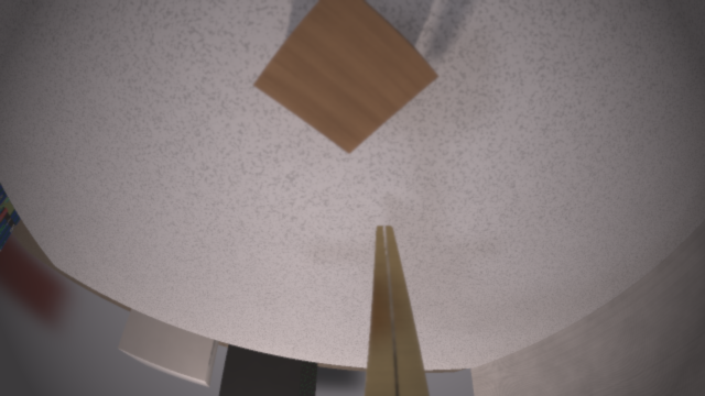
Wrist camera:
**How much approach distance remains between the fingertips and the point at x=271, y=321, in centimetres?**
about 4.1 centimetres

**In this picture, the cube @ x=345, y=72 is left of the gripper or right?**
left

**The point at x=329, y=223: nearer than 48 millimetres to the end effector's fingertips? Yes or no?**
no

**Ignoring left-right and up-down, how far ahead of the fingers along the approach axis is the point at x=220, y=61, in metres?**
about 0.038 metres

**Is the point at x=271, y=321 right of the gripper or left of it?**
left

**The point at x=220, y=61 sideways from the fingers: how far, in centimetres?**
7.1 centimetres left

